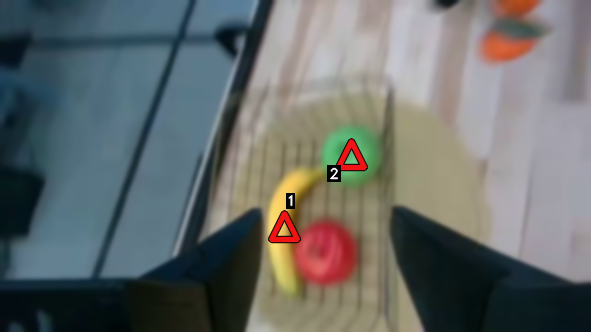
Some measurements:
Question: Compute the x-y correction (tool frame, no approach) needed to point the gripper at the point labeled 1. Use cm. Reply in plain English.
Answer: The lateral and vertical move bringing the gripper in line with the point labeled 1 is 3.0 cm left and 16.1 cm down.

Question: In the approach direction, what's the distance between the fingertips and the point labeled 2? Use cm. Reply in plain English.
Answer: Only counting the approach direction, the point labeled 2 is forward of the fingertip plane by 26.1 cm.

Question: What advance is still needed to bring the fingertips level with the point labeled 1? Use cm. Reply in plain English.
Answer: Depth-wise, along the approach, the point labeled 1 lies in front of the fingers by 26.6 cm.

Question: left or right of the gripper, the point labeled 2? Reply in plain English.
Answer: Compared with the jaws, the point labeled 2 is off to the right.

